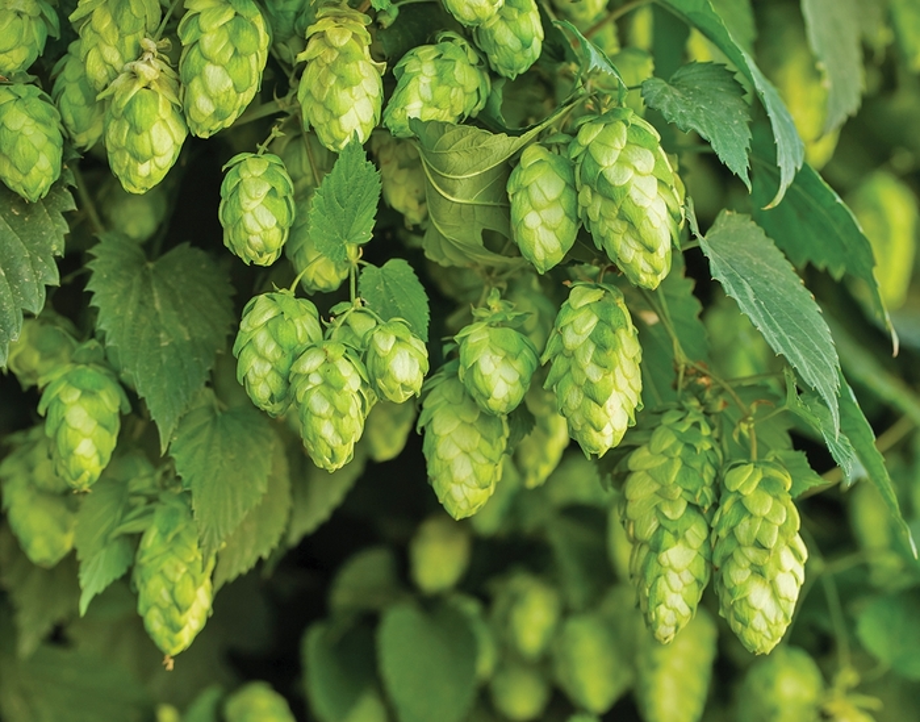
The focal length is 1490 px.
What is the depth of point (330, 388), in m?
0.278
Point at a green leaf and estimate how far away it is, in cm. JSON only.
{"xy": [776, 300], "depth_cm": 29.7}
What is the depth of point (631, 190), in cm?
27.4
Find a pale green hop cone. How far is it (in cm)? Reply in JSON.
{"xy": [757, 554], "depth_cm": 29.5}
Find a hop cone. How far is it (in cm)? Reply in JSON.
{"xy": [670, 518], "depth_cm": 30.2}
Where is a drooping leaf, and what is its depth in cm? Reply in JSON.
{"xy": [161, 321], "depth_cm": 32.2}
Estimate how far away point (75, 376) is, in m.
0.314
